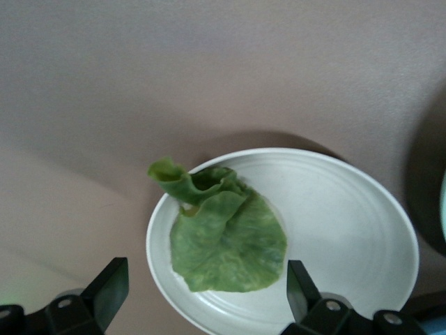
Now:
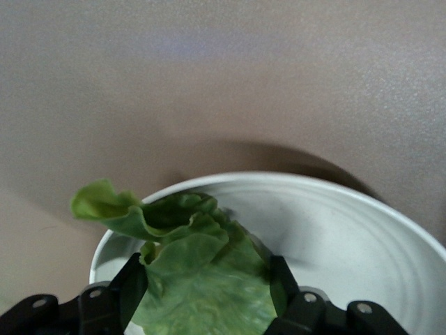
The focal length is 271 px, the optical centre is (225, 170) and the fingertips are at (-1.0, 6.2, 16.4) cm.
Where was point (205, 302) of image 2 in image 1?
[230, 254]
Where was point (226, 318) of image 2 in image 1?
[246, 265]
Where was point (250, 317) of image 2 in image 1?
[265, 260]
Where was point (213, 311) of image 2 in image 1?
[236, 260]
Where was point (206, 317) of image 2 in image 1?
[232, 265]
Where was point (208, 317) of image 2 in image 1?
[233, 265]
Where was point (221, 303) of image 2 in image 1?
[242, 253]
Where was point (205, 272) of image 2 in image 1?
[230, 227]
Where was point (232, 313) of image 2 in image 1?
[251, 258]
